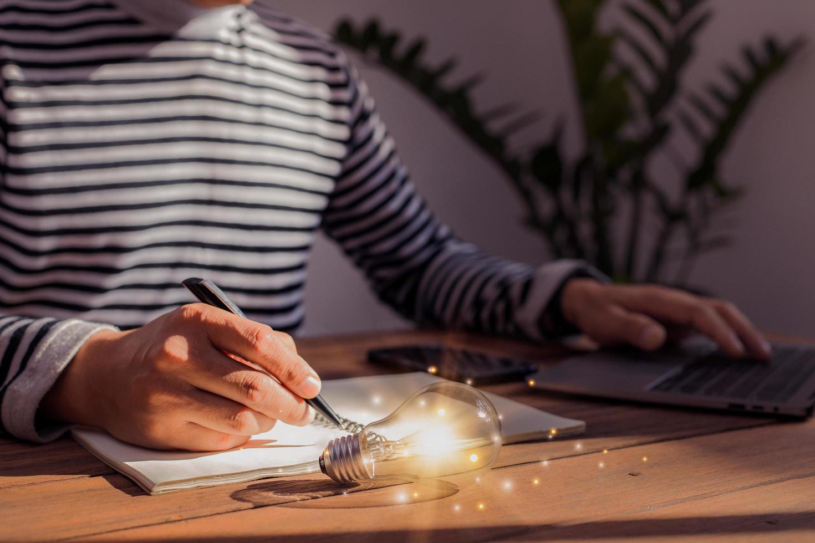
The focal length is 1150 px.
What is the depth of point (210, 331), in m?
0.621
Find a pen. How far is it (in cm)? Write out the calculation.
Pixel: (227, 305)
Edge pixels: (190, 277), (342, 426)
Apparent size = sqrt((342 - 190)^2 + (426 - 277)^2) = 213 px
Actual size ≈ 12.1 cm
Distance from the camera = focal length * actual size / apparent size = 1150 * 12.1 / 213 = 65.3 cm
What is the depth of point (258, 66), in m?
1.094
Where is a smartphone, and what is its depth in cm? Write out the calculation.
Pixel: (454, 363)
Edge pixels: (367, 353), (537, 369)
Apparent size = sqrt((537 - 367)^2 + (369 - 353)^2) = 171 px
Actual size ≈ 12.6 cm
Distance from the camera = focal length * actual size / apparent size = 1150 * 12.6 / 171 = 84.7 cm
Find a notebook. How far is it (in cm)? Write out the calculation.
Pixel: (300, 441)
Edge pixels: (104, 461), (581, 421)
Apparent size = sqrt((581 - 104)^2 + (461 - 421)^2) = 479 px
Actual size ≈ 26.6 cm
Distance from the camera = focal length * actual size / apparent size = 1150 * 26.6 / 479 = 63.9 cm
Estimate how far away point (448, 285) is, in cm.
110.4
